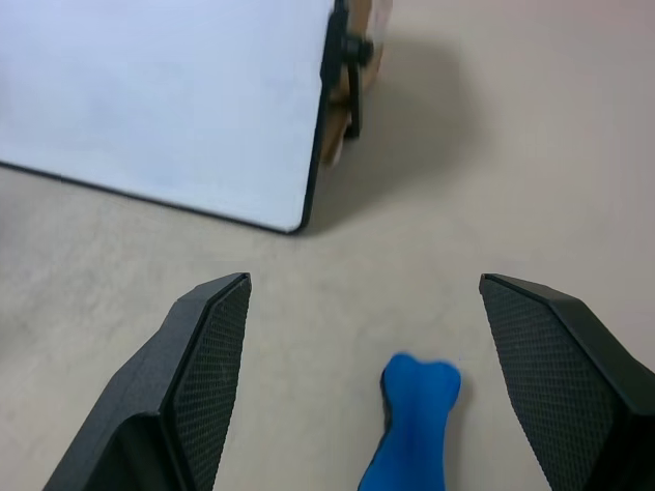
Query: the spot at [68, 184] vs the spot at [178, 81], which is further away
Result: spot at [68, 184]
Query: How far away from the viewer does the spot at [422, 254] sit, in centimeters? Number only.
Result: 23.8
Query: Determine whether the spot at [434, 178] is positioned farther from the camera than the spot at [218, 382]. (yes/no)
Result: yes
Query: Do you think the spot at [586, 445] or the spot at [367, 154] is closer to the camera?
Result: spot at [586, 445]
Query: Between the spot at [434, 178] and the spot at [586, 445], what's the distance, in centimeters? Number only.
Result: 22.4
Query: How far apart are the spot at [178, 81] and the spot at [367, 154] in real space, point to point, in centimeters? Number only.
Result: 12.8
